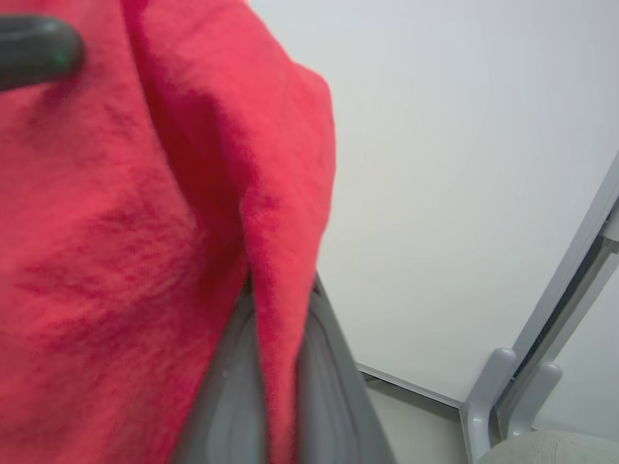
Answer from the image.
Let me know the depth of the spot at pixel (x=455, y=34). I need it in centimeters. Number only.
47
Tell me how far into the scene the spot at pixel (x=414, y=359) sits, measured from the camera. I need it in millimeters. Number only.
681
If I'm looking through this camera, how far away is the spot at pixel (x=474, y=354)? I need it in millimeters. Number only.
638
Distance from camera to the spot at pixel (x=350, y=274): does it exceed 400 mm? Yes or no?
yes
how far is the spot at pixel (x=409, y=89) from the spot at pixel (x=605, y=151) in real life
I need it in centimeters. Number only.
30
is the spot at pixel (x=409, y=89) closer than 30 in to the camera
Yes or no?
yes
